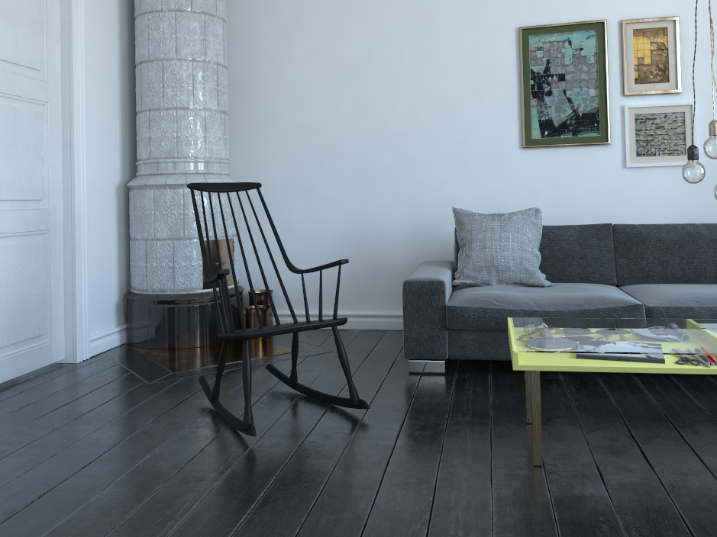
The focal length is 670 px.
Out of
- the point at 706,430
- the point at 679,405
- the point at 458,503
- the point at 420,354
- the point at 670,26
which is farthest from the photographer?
the point at 670,26

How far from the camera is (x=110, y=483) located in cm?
230

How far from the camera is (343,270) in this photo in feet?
15.5

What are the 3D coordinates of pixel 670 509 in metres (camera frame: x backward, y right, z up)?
(-2.00, 0.89, -0.68)

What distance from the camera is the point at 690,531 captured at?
189 centimetres

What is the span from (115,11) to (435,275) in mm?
2722

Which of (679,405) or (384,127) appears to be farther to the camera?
(384,127)

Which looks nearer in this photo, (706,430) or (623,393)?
(706,430)

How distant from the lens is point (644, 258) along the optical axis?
393 cm

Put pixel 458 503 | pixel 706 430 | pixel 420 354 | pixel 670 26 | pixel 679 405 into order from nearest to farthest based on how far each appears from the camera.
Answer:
pixel 458 503 < pixel 706 430 < pixel 679 405 < pixel 420 354 < pixel 670 26

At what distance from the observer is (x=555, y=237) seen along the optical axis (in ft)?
13.3

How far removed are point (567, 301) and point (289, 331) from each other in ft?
4.84

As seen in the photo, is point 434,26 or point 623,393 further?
point 434,26

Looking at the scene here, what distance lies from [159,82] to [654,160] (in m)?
3.21

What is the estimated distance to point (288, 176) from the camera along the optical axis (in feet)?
15.5

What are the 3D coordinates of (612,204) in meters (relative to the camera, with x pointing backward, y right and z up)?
(-4.34, 1.66, 0.41)

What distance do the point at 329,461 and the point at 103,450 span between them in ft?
2.81

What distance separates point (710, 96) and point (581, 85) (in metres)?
0.80

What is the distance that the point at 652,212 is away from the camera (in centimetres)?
430

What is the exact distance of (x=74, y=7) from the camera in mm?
3781

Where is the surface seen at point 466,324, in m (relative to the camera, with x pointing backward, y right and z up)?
(-3.42, 0.54, -0.28)

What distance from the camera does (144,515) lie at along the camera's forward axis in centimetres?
207

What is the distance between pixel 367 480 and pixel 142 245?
2592mm
